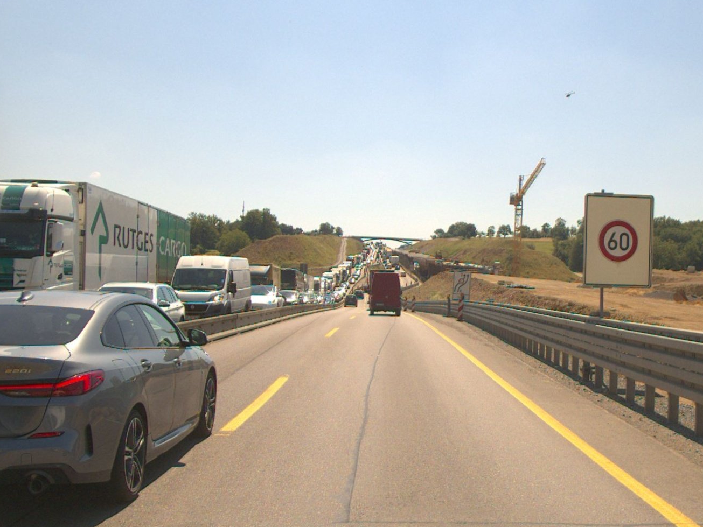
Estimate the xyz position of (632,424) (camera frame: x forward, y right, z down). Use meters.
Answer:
(10.06, 3.31, 1.81)

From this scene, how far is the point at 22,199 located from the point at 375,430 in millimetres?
15640

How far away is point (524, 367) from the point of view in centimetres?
1725

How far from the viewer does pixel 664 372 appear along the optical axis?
1075 centimetres

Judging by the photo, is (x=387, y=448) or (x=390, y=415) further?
(x=390, y=415)

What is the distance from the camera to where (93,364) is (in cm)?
559

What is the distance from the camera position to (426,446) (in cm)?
837

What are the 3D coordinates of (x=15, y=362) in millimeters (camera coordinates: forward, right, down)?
(4798, -1809, 508)

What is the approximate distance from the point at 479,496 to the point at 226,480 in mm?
1988

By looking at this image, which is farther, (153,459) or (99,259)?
(99,259)

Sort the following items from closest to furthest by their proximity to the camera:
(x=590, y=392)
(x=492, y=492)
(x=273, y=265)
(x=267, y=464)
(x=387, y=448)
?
(x=492, y=492) < (x=267, y=464) < (x=387, y=448) < (x=590, y=392) < (x=273, y=265)

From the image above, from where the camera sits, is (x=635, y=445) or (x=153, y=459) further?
(x=635, y=445)

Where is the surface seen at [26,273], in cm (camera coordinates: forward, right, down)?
(2165, -788, 24)

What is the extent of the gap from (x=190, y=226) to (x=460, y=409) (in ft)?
92.8

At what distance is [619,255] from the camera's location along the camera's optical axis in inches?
612

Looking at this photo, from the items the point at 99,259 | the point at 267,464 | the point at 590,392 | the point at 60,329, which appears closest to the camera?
the point at 60,329

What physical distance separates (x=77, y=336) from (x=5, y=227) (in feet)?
65.5

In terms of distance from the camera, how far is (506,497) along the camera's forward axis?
625cm

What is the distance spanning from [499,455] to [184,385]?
293 centimetres

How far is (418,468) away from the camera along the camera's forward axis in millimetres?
7372

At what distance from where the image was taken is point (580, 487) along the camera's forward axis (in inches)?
265

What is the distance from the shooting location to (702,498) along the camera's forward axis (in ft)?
20.7

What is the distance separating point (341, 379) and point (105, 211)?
13973mm
